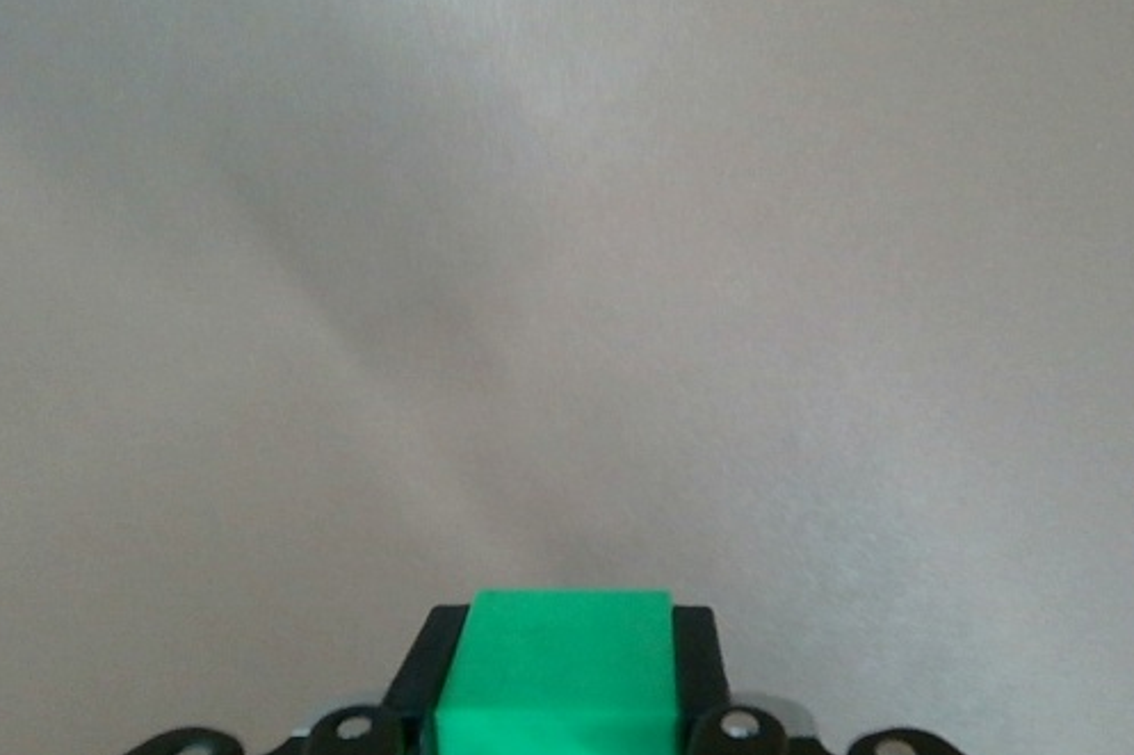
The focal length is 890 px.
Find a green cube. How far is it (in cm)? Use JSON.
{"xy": [557, 710], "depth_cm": 11.7}
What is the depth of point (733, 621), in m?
0.273
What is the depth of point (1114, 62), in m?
0.245
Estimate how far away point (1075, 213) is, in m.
0.252
